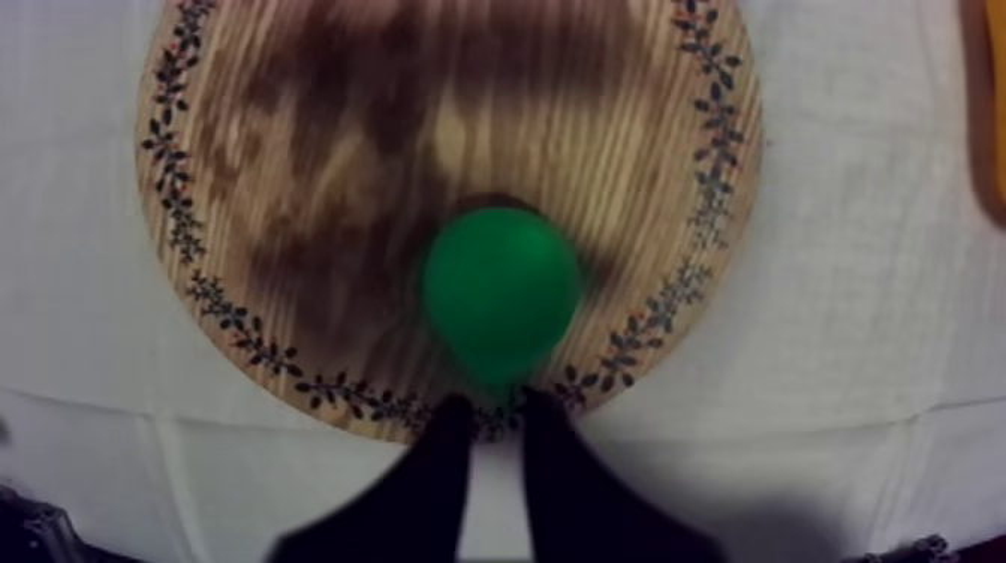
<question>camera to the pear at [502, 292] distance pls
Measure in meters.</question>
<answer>0.225 meters</answer>
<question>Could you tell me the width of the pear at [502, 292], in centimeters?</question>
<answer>6.3 centimeters</answer>
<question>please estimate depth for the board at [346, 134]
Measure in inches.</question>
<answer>10.0 inches</answer>
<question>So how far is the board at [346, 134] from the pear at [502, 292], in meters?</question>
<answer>0.106 meters</answer>
